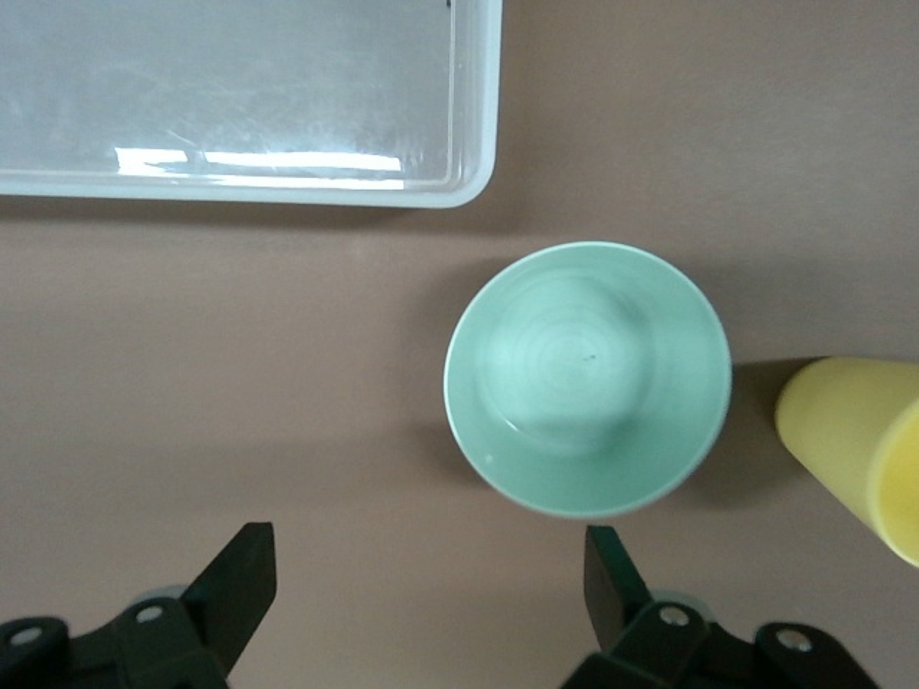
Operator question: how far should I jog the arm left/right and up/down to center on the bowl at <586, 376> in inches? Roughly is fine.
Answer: 3 inches to the right, then 2 inches up
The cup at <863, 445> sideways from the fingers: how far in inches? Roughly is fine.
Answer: 6 inches to the right
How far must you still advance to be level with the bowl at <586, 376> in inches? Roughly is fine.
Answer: 5 inches
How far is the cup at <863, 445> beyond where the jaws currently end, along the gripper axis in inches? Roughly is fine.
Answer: 2 inches
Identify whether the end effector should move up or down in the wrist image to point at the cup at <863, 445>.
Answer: Up
